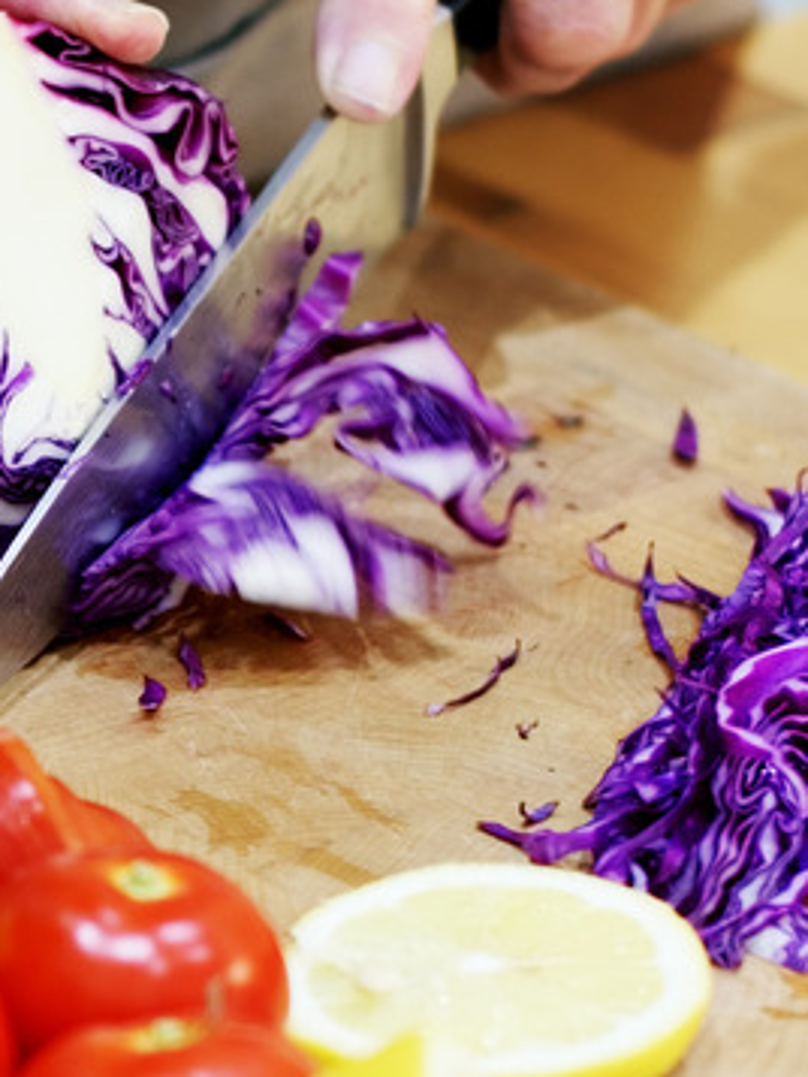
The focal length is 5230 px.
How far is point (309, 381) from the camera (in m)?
0.923
